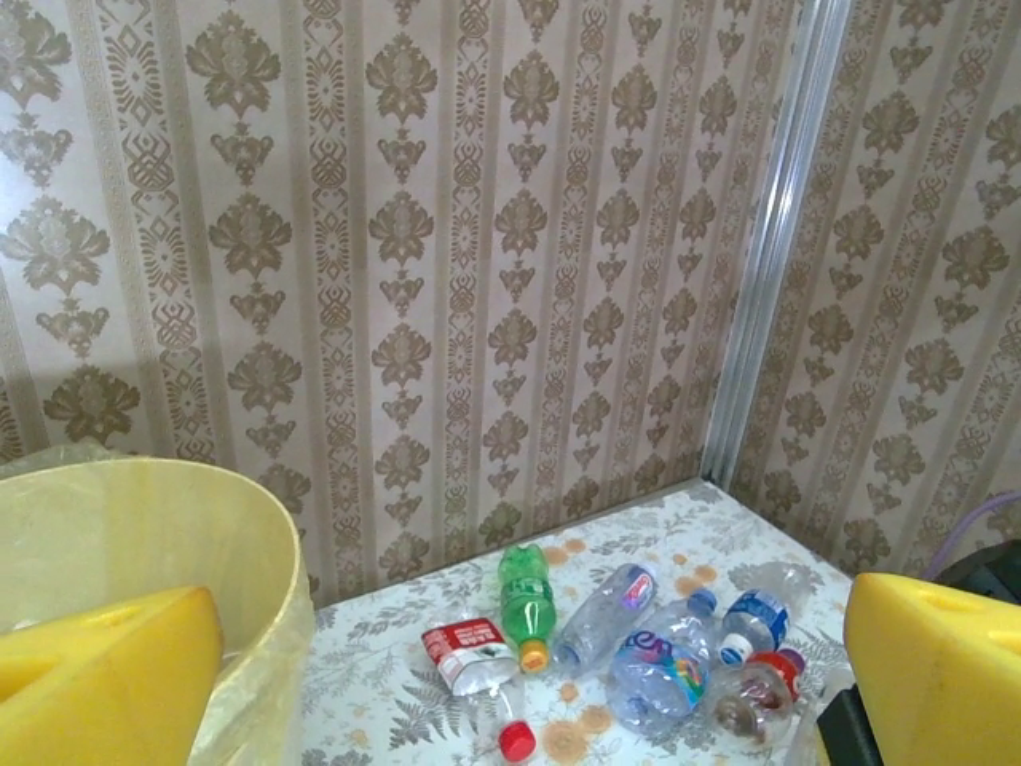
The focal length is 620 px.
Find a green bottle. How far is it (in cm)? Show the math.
Pixel: (528, 599)
Edge pixels: (501, 610), (554, 606)
Size in pixels = sqrt((554 - 501)^2 + (610 - 606)^2) = 53 px
Actual size: about 5.8 cm
Distance from the camera = focal length * actual size / size in pixels = 620 * 5.8 / 53 = 67.8 cm
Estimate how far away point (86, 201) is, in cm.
46.8
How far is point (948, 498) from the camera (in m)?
0.774
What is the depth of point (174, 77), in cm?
46.7
